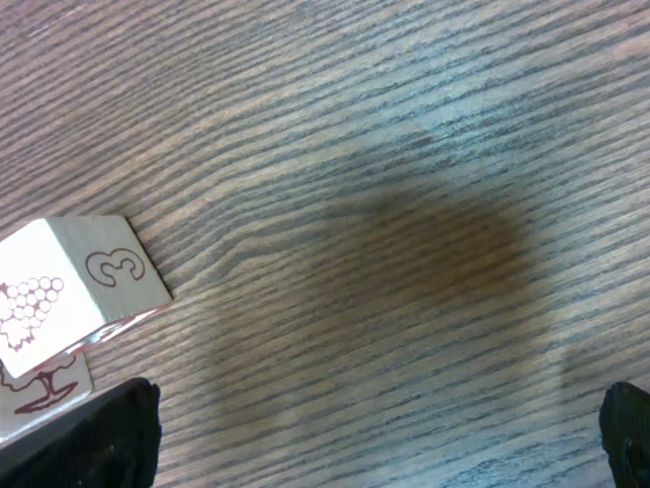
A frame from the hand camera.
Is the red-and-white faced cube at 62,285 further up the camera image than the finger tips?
Yes

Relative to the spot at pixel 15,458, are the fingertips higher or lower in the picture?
Higher

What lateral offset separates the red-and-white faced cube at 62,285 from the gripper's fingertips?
Left 8.1 centimeters

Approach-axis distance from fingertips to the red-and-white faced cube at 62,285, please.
2.1 centimeters

